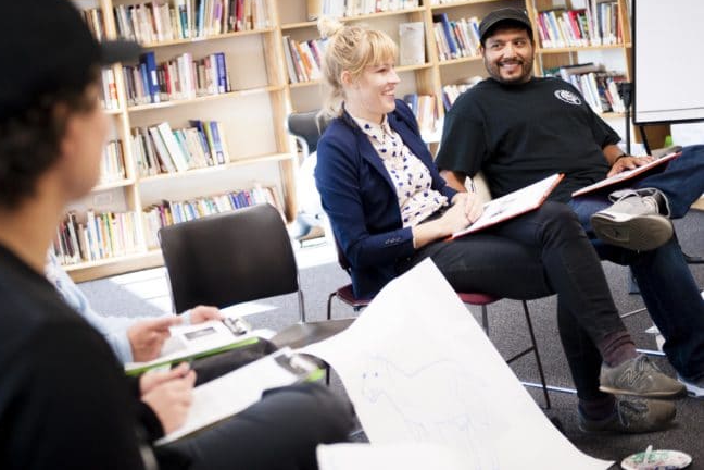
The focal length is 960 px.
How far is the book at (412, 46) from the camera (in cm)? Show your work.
Opposite edges: (410, 22), (413, 65)
Real span ≈ 30.8 cm
Span in pixels = √((413 - 410)² + (65 - 22)²) = 43 px
Depth = focal length × real span / span in pixels = 960 × 30.8 / 43 = 687.6 cm
